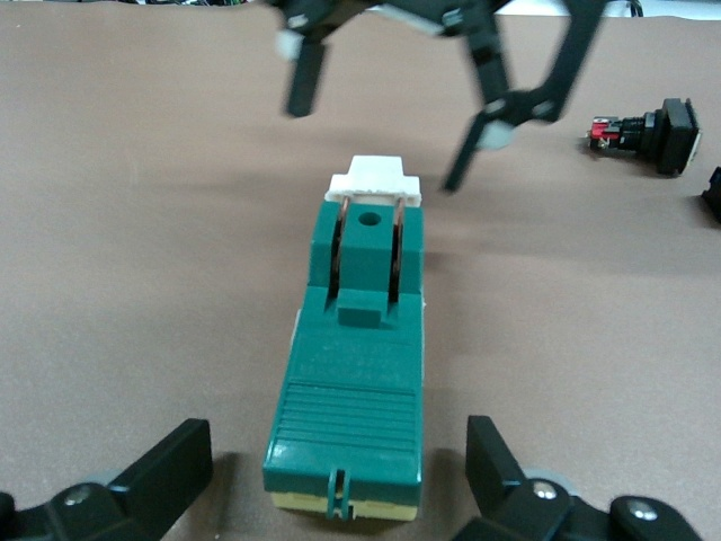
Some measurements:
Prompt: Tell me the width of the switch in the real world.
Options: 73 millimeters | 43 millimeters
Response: 43 millimeters

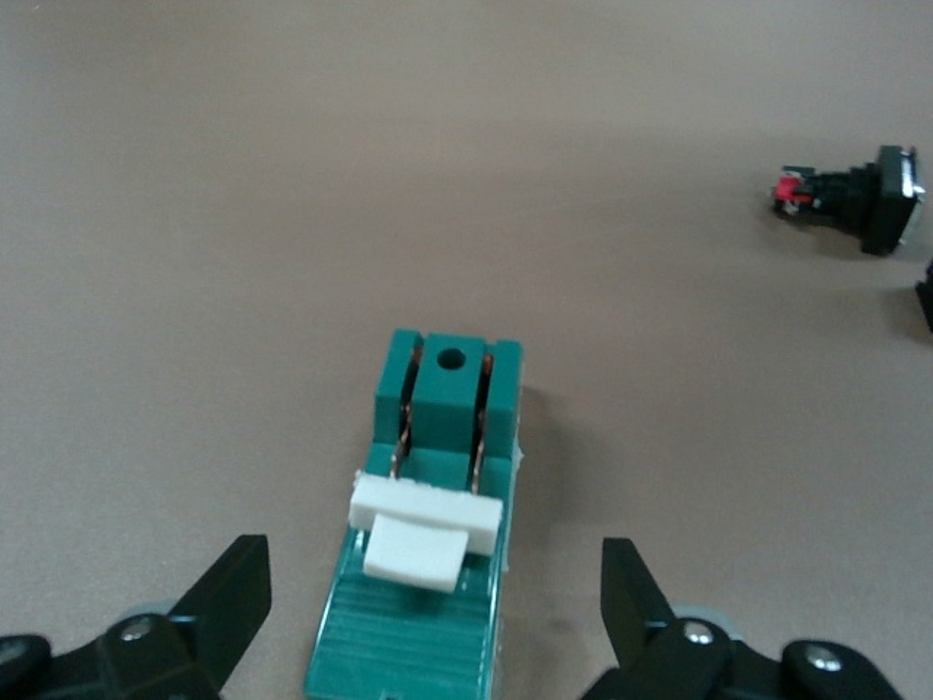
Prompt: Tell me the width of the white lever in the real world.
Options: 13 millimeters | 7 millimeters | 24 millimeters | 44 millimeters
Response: 24 millimeters

